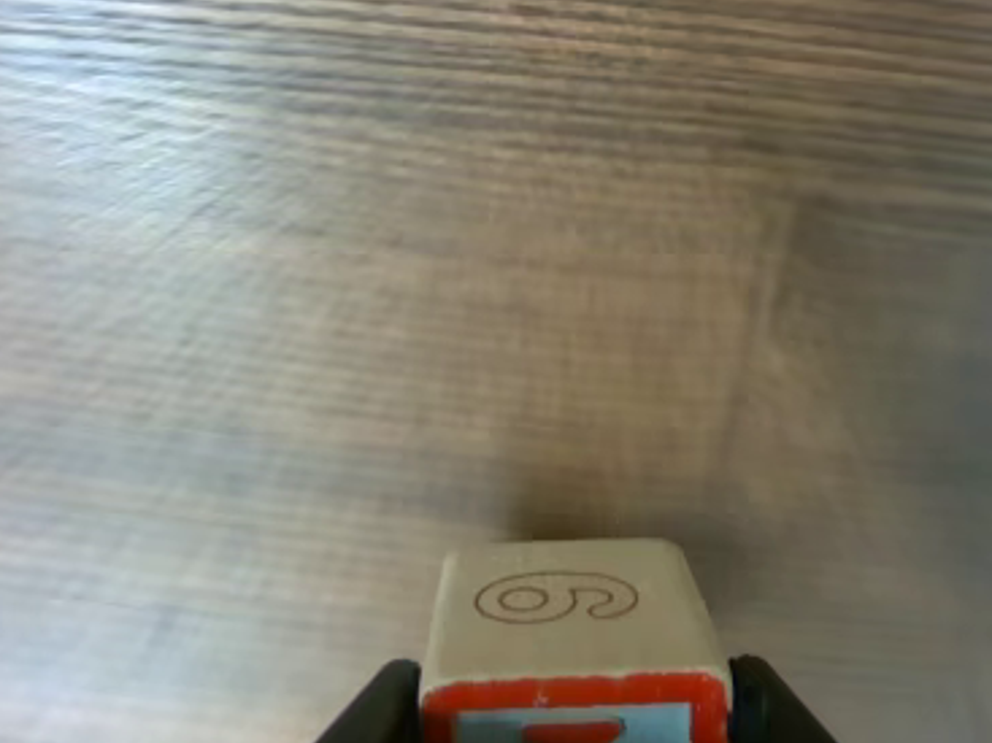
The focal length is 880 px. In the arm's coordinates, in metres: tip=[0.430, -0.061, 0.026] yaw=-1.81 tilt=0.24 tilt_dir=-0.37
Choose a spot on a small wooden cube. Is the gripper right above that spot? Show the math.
Small wooden cube: at (579, 676)
Where the gripper would land: (568, 707)
Gap right in the image ~ 0.002 m
Gap up in the image ~ 0.011 m
Image right, in the arm's axes = (cos(yaw), sin(yaw)) = (cos(-1.81), sin(-1.81)) = (-0.237, -0.972)
Image up, in the arm's axes = (-sin(yaw), cos(yaw)) = (0.972, -0.237)
Move = gap right * image right + gap up * image up = 0.002 * (-0.237, -0.972) + 0.011 * (0.972, -0.237) = (0.010, -0.005) m
Target = tip + move = (0.430, -0.061) + (0.010, -0.005) = (0.440, -0.066) m
Distance to move = sqrt(0.010**2 + (-0.005)**2) = 0.011 m
Lined up (within 0.02 m)? 0.011 < 0.02, so yes
